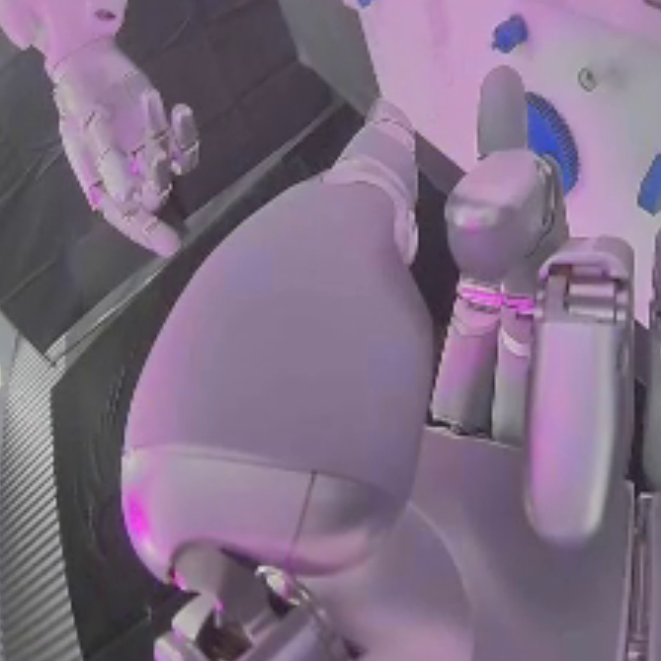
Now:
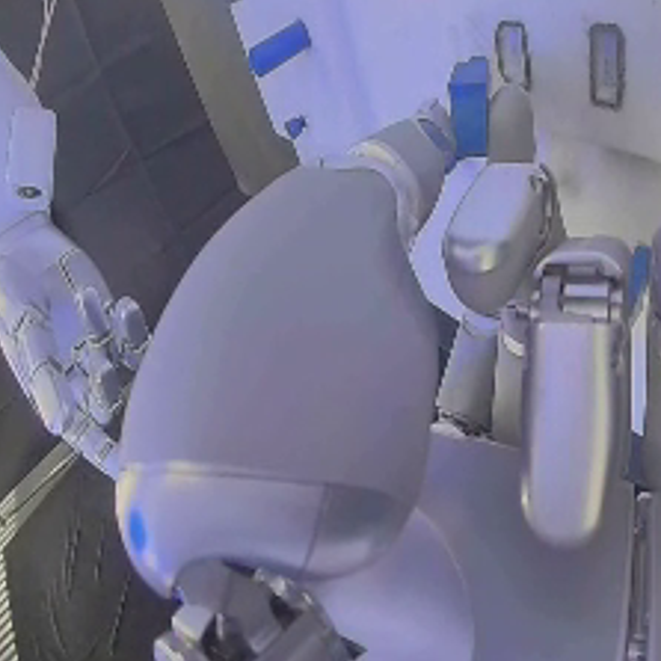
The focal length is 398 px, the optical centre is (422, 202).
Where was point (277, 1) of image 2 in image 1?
out of view
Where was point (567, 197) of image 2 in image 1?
[615, 87]
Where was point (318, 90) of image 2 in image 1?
out of view
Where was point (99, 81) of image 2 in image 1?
out of view
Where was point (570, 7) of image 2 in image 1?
out of view
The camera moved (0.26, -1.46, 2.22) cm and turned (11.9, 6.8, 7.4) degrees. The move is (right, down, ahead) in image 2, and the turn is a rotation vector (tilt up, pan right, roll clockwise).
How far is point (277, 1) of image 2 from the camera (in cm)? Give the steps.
Same point in image 1: out of view, so can't triangulate
Estimated depth ~ 24.9 cm
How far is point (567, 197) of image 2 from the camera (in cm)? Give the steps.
Same point in image 1: (615, 87)
Lens distortion: too large to triangulate
Estimated depth ~ 17.1 cm
